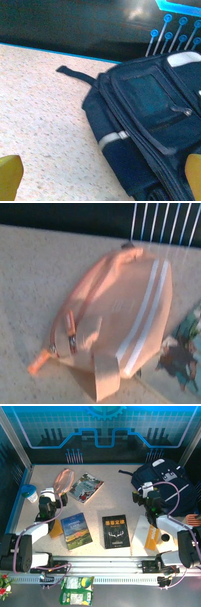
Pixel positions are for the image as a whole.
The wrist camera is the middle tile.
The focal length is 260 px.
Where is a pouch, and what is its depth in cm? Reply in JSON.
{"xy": [114, 318], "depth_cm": 29.6}
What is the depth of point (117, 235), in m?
0.487
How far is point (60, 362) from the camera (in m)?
0.270
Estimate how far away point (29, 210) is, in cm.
46.6
